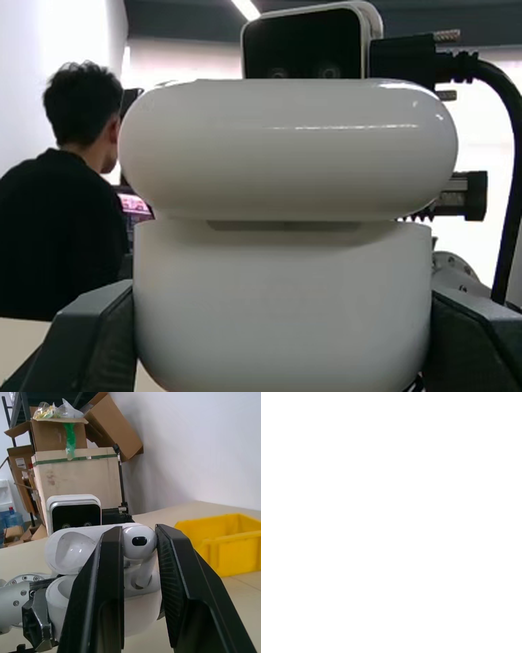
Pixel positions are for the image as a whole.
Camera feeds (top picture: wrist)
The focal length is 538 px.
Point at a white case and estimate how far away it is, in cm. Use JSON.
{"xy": [284, 251], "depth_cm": 8.6}
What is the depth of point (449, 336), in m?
0.084
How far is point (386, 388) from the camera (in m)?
0.085
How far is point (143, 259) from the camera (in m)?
0.090
